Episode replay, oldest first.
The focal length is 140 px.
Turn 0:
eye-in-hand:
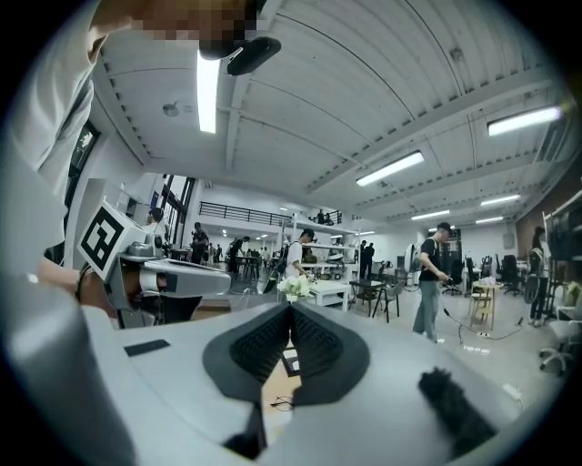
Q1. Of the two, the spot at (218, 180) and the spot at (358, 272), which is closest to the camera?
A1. spot at (218, 180)

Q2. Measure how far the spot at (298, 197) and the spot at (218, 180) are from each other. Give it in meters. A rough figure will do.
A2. 1.9

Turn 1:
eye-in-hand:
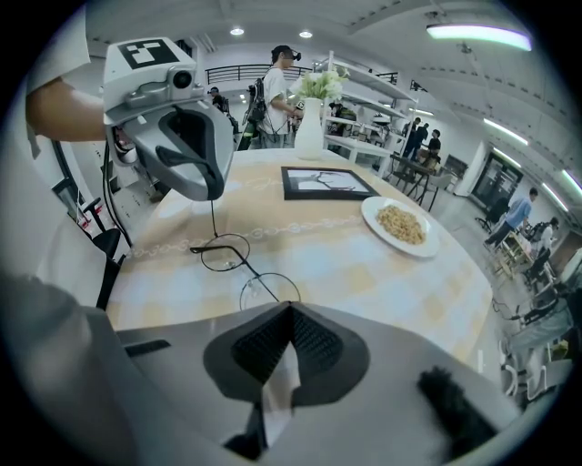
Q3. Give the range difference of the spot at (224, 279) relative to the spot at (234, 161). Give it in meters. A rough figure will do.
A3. -0.3

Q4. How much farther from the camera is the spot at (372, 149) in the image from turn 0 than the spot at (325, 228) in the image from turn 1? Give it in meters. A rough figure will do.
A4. 1.6

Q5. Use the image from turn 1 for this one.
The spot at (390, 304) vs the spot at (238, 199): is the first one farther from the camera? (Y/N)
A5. N

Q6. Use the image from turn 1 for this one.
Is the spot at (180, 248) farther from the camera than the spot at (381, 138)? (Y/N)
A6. N

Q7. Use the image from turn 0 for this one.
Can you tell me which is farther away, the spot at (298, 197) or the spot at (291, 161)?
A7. spot at (298, 197)

